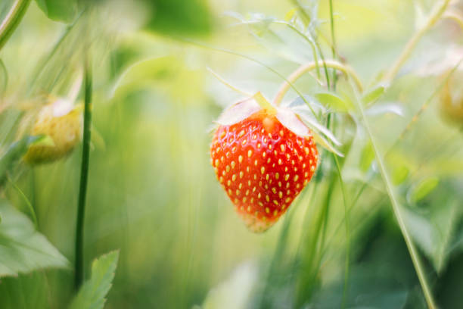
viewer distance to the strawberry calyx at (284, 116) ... 10.2 cm
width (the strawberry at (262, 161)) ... 2.0 cm
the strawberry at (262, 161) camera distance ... 10.1 cm
